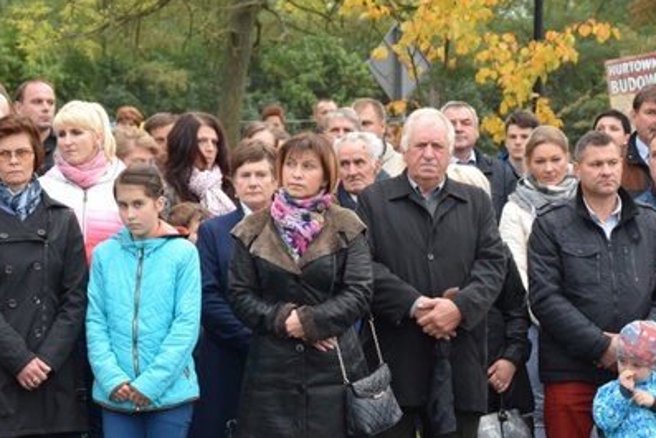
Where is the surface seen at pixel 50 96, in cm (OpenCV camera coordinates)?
(-158, -70, 989)

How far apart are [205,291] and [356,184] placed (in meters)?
1.14

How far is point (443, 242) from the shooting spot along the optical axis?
27.9 ft

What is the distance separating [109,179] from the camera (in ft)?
29.4

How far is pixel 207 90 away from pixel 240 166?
4478 centimetres

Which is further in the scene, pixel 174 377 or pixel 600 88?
pixel 600 88

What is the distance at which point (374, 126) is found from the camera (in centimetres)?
1203

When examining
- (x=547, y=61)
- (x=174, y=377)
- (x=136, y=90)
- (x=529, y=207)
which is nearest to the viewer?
(x=174, y=377)

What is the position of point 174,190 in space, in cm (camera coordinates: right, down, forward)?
(-87, -16, 979)

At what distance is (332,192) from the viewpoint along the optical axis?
8.37 metres

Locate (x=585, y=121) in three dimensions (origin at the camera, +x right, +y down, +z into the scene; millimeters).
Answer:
(8193, -3098, 55796)

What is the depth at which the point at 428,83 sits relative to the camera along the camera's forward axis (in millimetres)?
53209

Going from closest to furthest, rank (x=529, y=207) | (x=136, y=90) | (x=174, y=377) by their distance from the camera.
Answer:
1. (x=174, y=377)
2. (x=529, y=207)
3. (x=136, y=90)

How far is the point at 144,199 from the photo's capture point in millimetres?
7961

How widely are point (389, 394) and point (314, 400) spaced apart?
0.36m

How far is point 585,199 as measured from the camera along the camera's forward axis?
29.3 ft

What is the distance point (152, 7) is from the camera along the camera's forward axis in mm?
25433

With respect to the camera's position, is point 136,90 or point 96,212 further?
point 136,90

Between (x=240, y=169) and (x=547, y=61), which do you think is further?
(x=547, y=61)

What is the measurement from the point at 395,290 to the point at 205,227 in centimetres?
117

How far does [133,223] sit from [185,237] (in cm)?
47

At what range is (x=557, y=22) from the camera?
64.0m

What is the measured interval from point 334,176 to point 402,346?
892 mm
